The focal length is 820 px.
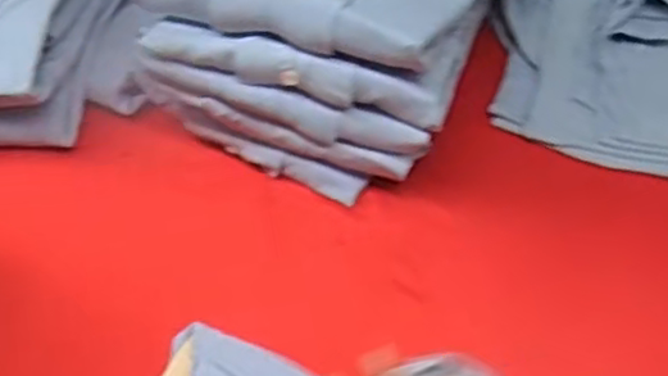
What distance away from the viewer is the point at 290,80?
0.536 m

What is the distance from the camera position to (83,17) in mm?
663

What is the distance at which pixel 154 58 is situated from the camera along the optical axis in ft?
1.835

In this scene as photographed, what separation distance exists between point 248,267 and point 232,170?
84mm

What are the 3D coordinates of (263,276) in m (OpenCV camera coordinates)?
(-0.048, 0.059, 0.553)

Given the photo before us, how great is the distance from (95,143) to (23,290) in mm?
143

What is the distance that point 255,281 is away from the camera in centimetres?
55.1

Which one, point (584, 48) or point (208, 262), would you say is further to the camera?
point (584, 48)

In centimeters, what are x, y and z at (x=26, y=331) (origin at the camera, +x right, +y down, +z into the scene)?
(-19.8, 9.2, 51.9)

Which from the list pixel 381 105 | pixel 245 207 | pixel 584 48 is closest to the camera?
pixel 381 105

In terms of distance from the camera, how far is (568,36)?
2.152ft

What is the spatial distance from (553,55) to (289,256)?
0.867 ft

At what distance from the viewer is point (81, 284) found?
1.788 feet

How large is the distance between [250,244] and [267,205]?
3.3 centimetres

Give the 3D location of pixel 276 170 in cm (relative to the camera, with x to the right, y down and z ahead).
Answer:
(-4.2, -1.3, 59.7)

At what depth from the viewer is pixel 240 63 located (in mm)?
536

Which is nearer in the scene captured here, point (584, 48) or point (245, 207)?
point (245, 207)

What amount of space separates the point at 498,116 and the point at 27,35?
13.99 inches

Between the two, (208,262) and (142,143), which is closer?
(208,262)

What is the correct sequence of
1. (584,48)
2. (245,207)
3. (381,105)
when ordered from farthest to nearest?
(584,48) → (245,207) → (381,105)

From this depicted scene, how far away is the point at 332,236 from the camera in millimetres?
569

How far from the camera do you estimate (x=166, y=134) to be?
0.635m

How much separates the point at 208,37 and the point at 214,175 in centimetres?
10.8
